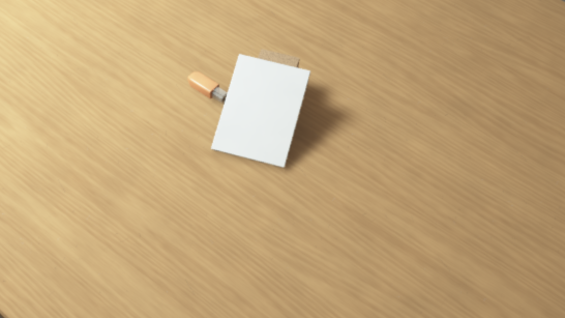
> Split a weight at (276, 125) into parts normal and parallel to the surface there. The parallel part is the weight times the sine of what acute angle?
24 degrees
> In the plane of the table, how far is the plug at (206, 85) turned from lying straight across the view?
37 degrees
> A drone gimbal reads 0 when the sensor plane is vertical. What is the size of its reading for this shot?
54 degrees
